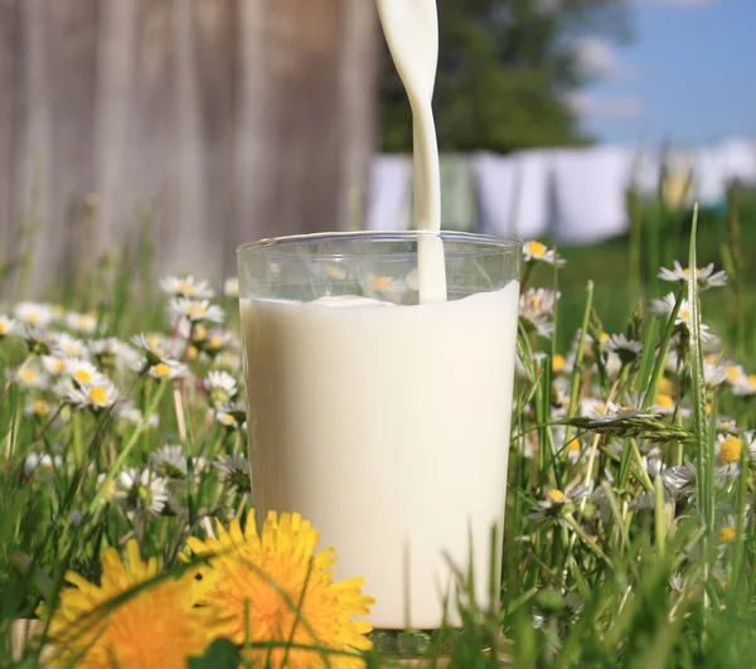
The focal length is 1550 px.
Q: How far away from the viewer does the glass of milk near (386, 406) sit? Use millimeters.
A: The glass of milk near (386, 406) is at a depth of 398 millimeters.
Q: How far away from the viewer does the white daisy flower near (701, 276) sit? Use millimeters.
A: The white daisy flower near (701, 276) is at a depth of 469 millimeters.
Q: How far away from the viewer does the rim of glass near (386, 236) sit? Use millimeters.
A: The rim of glass near (386, 236) is at a depth of 407 millimeters.
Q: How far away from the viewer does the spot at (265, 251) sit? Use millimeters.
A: The spot at (265, 251) is at a depth of 416 millimeters.
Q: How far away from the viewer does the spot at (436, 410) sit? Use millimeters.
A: The spot at (436, 410) is at a depth of 401 millimeters.
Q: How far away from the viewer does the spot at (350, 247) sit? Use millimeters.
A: The spot at (350, 247) is at a depth of 408 millimeters.
